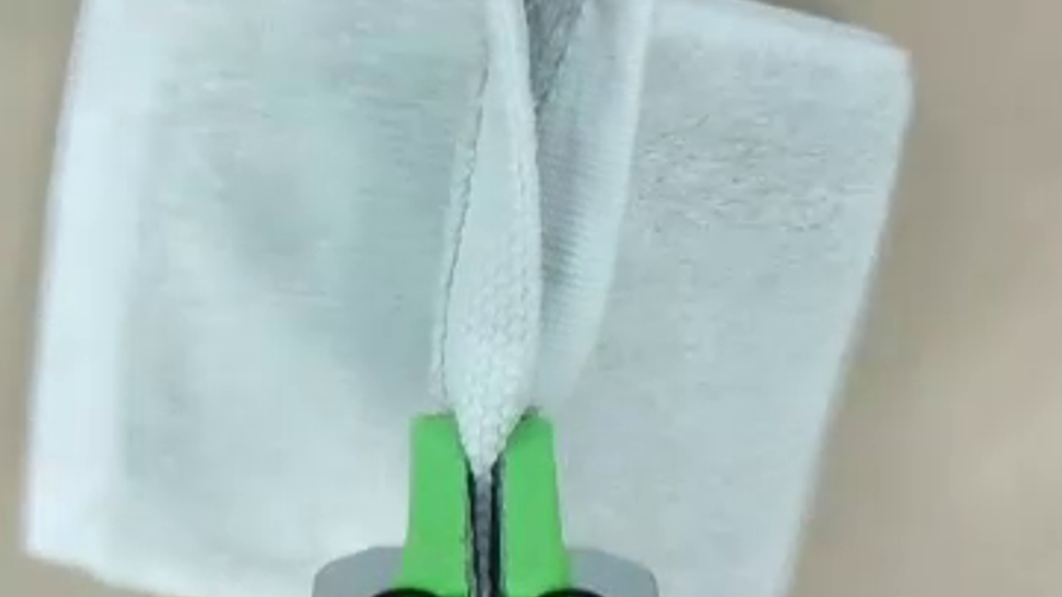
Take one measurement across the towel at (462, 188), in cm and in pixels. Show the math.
Physical span: about 20.5 cm
Edge pixels: (59, 153), (879, 226)
Span in pixels = sqrt((879 - 59)^2 + (226 - 153)^2) = 823 px
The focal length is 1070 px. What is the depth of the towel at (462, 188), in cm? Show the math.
Distance = focal length * physical span / span in pixels = 1070 * 20.5 / 823 = 26.7 cm
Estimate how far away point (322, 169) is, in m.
0.249
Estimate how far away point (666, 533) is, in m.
0.272
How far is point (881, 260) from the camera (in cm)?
26.1
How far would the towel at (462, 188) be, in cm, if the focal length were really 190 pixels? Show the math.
Distance = focal length * physical span / span in pixels = 190 * 20.5 / 823 = 4.7 cm
